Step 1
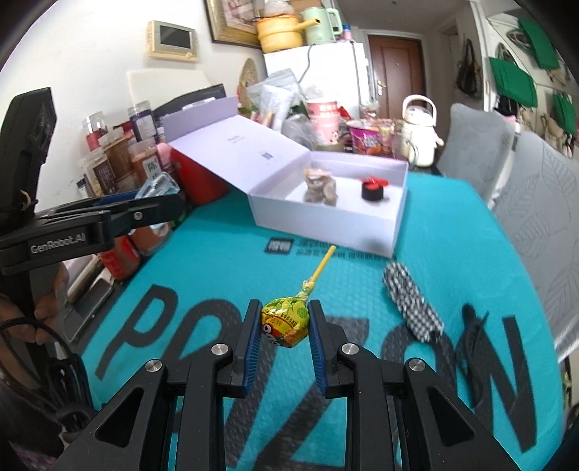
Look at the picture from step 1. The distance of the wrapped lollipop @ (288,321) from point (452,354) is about 18 centimetres.
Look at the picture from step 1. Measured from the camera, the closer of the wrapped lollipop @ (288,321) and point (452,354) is the wrapped lollipop @ (288,321).
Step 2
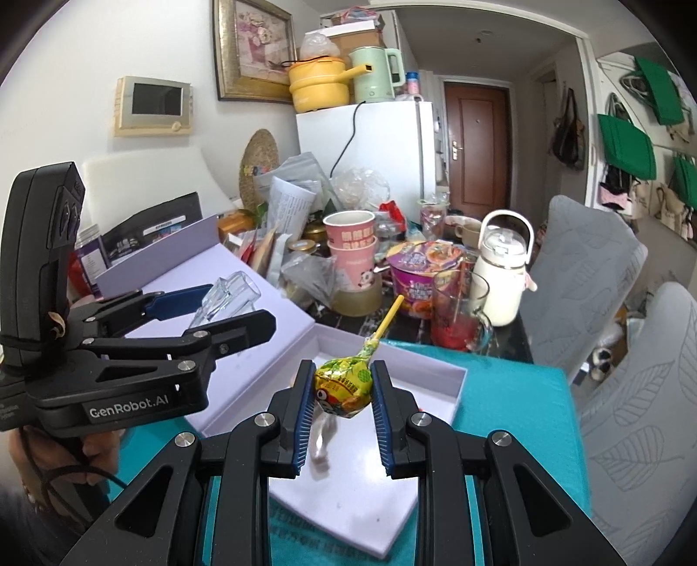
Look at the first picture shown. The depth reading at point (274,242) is 33 centimetres.
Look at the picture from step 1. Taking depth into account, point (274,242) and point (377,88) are 395 centimetres apart.
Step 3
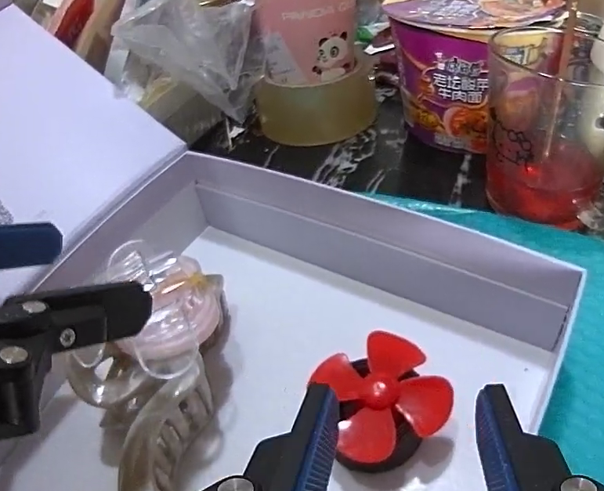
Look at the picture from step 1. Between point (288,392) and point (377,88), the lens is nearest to point (288,392).
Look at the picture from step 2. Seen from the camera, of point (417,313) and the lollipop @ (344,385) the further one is point (417,313).
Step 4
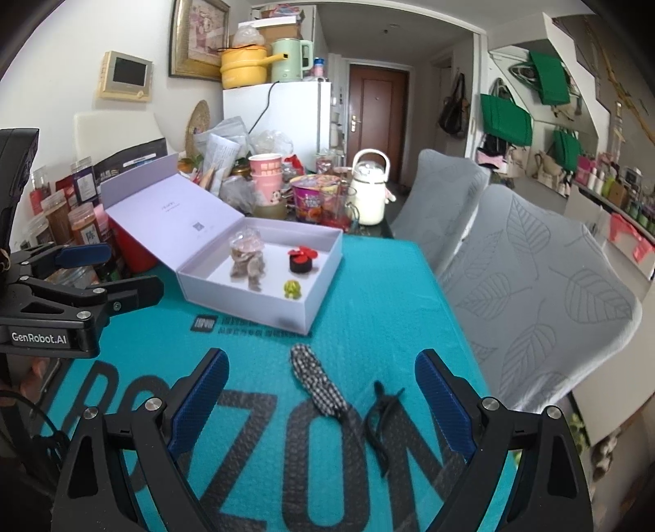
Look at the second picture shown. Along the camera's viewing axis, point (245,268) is 40 centimetres out.
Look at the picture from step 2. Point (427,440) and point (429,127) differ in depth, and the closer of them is point (427,440).
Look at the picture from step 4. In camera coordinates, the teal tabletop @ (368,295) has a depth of 41 centimetres.
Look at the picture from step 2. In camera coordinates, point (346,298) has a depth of 49 centimetres.
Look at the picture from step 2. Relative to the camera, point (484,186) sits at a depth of 313 centimetres.
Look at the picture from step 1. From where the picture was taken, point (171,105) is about 42 centimetres away.
